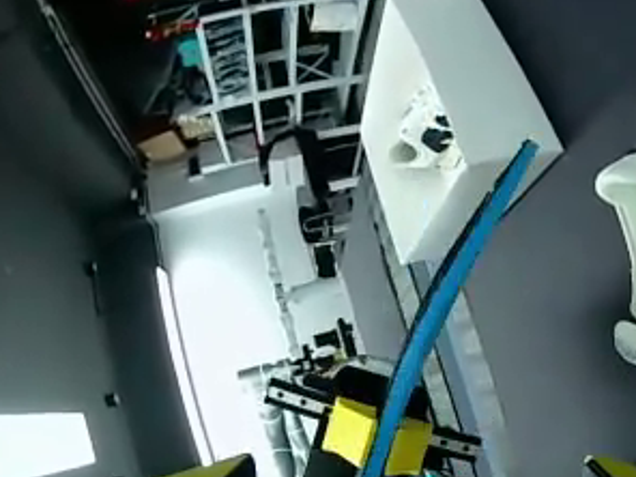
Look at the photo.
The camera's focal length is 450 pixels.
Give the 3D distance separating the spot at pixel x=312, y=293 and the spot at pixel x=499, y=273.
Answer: A string stretched from the spot at pixel x=312, y=293 to the spot at pixel x=499, y=273 would measure 11.6 ft.
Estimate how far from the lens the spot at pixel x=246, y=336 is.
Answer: Measured from the camera, the spot at pixel x=246, y=336 is 15.5 ft away.
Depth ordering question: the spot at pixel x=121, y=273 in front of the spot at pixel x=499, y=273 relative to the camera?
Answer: nope
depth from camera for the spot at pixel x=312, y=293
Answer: Along the camera's viewing axis, the spot at pixel x=312, y=293 is 13.8 ft out.
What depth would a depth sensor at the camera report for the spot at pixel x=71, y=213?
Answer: Relative to the camera, the spot at pixel x=71, y=213 sits at a depth of 15.0 ft.
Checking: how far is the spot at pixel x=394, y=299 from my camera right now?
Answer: The spot at pixel x=394, y=299 sits 5.1 ft from the camera.
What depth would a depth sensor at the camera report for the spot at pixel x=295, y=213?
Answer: The camera is separated from the spot at pixel x=295, y=213 by 15.8 ft.
